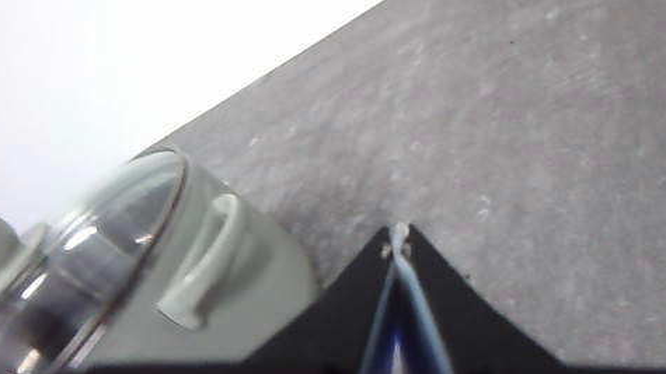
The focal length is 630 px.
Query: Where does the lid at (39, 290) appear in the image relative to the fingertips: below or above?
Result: Below
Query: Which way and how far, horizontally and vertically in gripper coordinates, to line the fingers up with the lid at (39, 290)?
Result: Left 8.4 inches, down 6.4 inches
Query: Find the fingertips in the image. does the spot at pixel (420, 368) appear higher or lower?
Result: Lower
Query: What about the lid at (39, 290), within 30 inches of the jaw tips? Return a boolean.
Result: True
